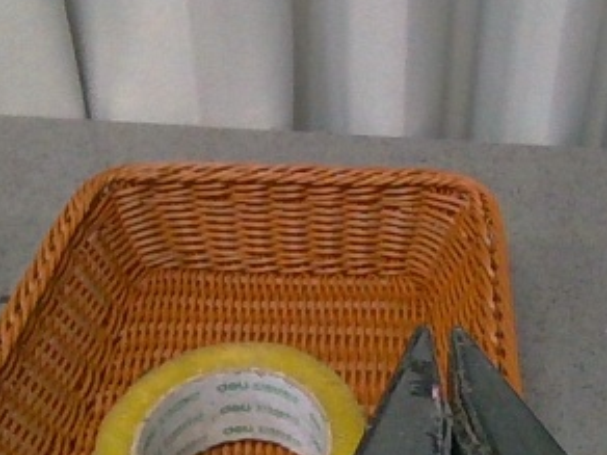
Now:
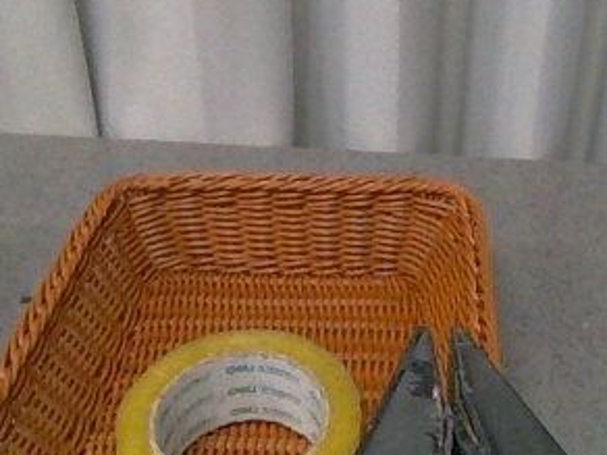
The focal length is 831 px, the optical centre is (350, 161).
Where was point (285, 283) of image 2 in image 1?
[284, 283]
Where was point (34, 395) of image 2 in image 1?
[6, 415]
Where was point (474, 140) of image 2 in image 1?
[486, 124]
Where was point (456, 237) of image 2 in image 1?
[469, 237]
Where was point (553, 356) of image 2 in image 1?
[574, 365]
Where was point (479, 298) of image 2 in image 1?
[496, 307]
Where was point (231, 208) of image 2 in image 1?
[226, 202]
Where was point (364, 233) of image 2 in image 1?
[369, 229]
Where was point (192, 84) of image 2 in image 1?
[185, 64]
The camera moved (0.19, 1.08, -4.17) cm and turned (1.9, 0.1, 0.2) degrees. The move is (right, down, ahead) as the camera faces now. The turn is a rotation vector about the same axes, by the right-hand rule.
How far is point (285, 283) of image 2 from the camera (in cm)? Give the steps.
Same point in image 1: (284, 283)
Lens distortion: small
Corrected for the turn = (284, 283) rotated by (-1.9, -0.1, -0.2) degrees = (283, 312)
Shift in y = 312 − 283 = 29 px
Pixels from centre = 312 − 161 = 151 px
Depth = (focal length × move down − pixels from centre × move ahead) ÷ shift = (831 × 1.08 − 151 × (-4.17)) ÷ 29 = (897.48 − (-629.67)) ÷ 29 = 1527.15 ÷ 29 = 52.7 cm
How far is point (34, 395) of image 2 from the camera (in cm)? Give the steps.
Same point in image 1: (6, 415)
Lens distortion: small
Corrected for the turn = (6, 415) rotated by (-1.9, -0.1, -0.2) degrees = (2, 447)
Shift in y = 447 − 395 = 52 px
Pixels from centre = 447 − 161 = 286 px
Depth = (focal length × move down − pixels from centre × move ahead) ÷ shift = (831 × 1.08 − 286 × (-4.17)) ÷ 52 = (897.48 − (-1192.62)) ÷ 52 = 2090.1 ÷ 52 = 40.2 cm
